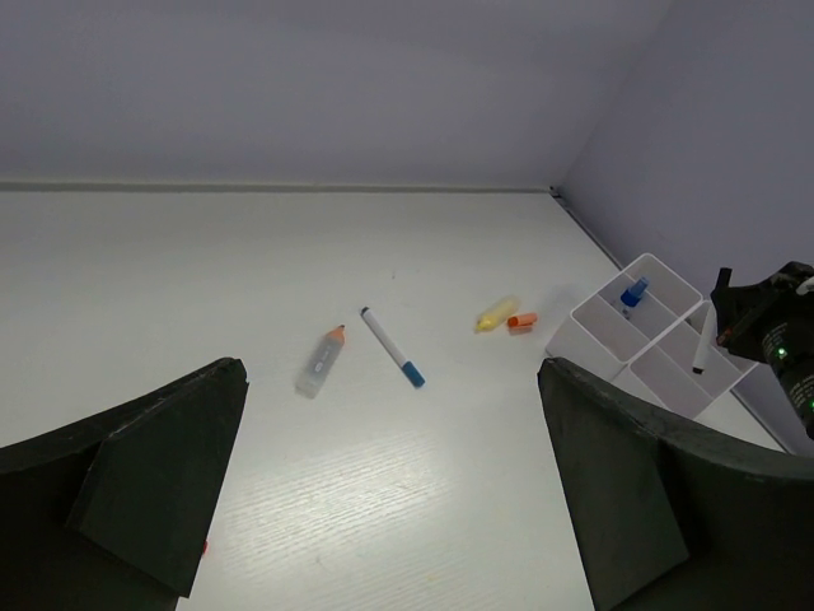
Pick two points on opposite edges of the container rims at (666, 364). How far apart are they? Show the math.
Actual size ≈ 18.7 cm
Edges: (594, 293), (708, 406)
Size in pixels = √((708 − 594)² + (406 − 293)²) = 161 px
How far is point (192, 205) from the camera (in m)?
0.65
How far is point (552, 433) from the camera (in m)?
0.14
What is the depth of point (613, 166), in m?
0.96
